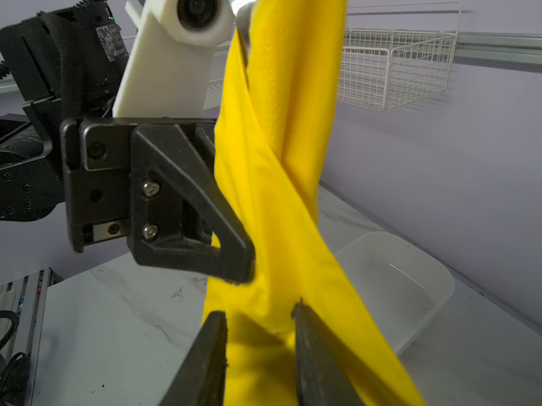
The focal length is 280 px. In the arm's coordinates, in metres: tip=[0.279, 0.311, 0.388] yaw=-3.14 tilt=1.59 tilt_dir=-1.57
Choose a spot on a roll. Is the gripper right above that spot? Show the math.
Roll: at (278, 179)
Spot straight below the gripper: (256, 339)
Gap right in the picture ≈ 0.010 m
Gap up in the picture ≈ 0.013 m
Picture right, in the arm's axes = (cos(yaw), sin(yaw)) = (cos(-3.14), sin(-3.14)) = (-1.000, -0.002)
Picture up, in the arm's axes = (-sin(yaw), cos(yaw)) = (0.002, -1.000)
Move = gap right * picture right + gap up * picture up = 0.010 * (-1.000, -0.002) + 0.013 * (0.002, -1.000) = (-0.010, -0.013) m
New position = tip + move = (0.279, 0.311) + (-0.010, -0.013) = (0.269, 0.298) m
Distance to move = sqrt((-0.010)^2 + (-0.013)^2) = 0.016 m
Lined up (within 0.02 m)? 0.016 < 0.02, so yes
